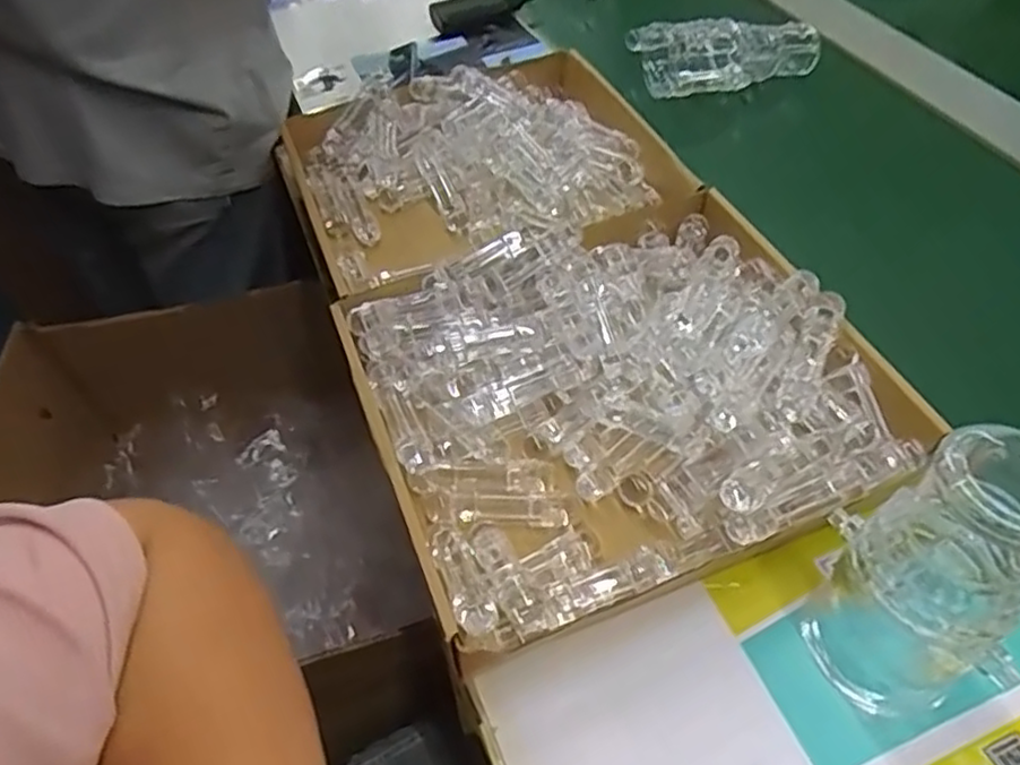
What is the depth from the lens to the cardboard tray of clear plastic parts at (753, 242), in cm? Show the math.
Edges: (433, 609), (946, 420)
Physical size parallel to the image plane: about 36.3 cm
Size in pixels = sqrt((946 - 433)^2 + (609 - 420)^2) = 547 px
Focal length: about 750 px
Distance from the camera = focal length * physical size / size in pixels = 750 * 36.3 / 547 = 49.8 cm
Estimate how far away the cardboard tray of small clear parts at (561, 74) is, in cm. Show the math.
Edges: (308, 218), (658, 132)
Physical size parallel to the image plane: about 32.0 cm
Size in pixels = sqrt((658 - 308)^2 + (218 - 132)^2) = 360 px
Distance from the camera = focal length * physical size / size in pixels = 750 * 32.0 / 360 = 66.7 cm
